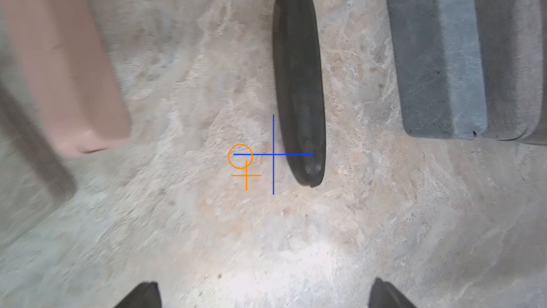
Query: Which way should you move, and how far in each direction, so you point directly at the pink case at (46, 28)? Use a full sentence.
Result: Lining up the fingers on the pink case at (46, 28) means moving them 13.4 cm left and 6.7 cm up.
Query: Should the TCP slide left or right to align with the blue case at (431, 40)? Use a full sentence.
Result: The lateral correction needed for the blue case at (431, 40) is to the right.
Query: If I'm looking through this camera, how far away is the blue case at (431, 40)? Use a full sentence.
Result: Looking through the camera, the blue case at (431, 40) is about 21.7 cm away.
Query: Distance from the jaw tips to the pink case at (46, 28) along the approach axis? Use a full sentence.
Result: To be level with the pink case at (46, 28), the gripper must still advance 11.3 cm.
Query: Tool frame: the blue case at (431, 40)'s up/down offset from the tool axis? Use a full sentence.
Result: Relative to where the jaws point in the wrist view, the blue case at (431, 40) is 5.2 cm up.
